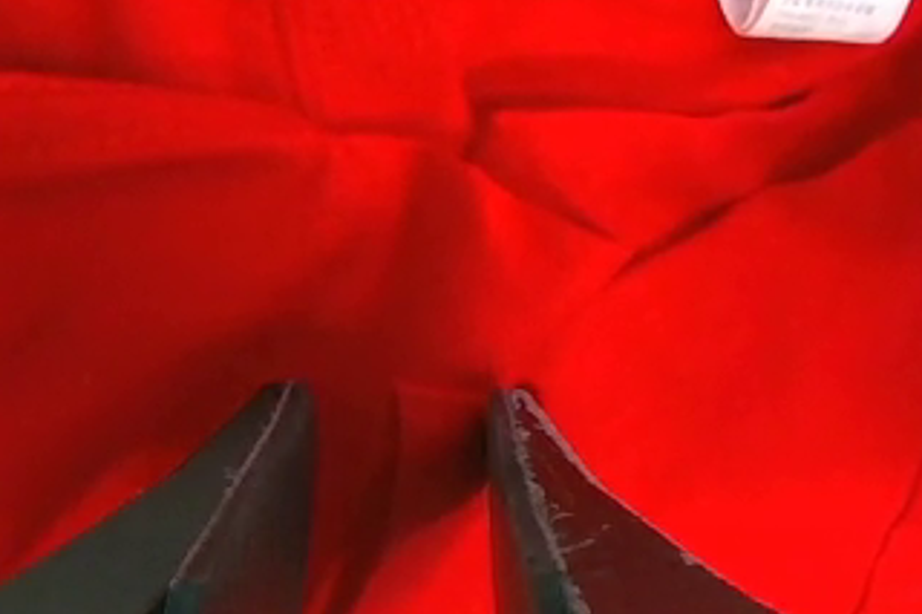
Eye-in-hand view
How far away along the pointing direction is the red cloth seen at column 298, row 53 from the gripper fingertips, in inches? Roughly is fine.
1 inch
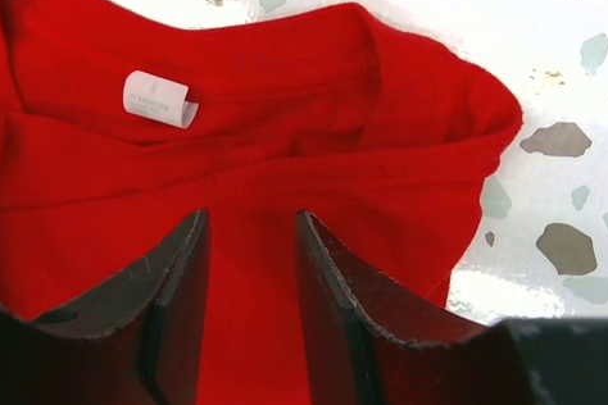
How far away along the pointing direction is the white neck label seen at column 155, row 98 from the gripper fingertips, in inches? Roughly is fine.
2 inches
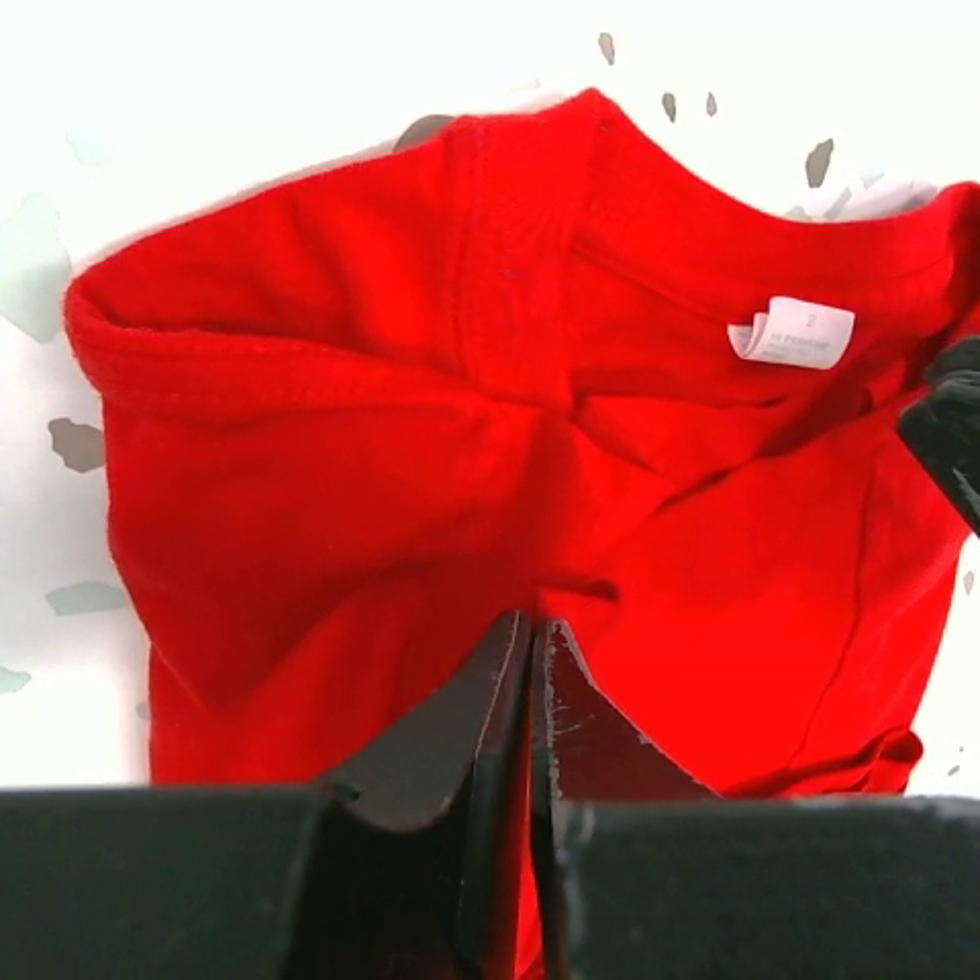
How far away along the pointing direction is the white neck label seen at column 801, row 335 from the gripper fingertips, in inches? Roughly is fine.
3 inches
